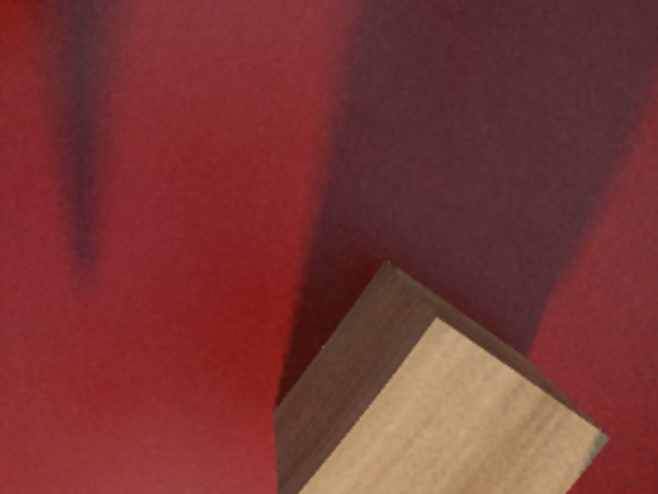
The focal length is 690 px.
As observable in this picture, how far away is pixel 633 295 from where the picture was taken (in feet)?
0.585

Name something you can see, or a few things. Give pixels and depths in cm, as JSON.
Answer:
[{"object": "cube", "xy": [426, 438], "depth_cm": 12.6}]

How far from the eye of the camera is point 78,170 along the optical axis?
0.156 metres

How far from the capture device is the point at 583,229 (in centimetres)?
17.3

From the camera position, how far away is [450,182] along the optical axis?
0.167 metres

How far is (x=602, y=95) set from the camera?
0.547 ft

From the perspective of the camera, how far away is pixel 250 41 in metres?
0.155
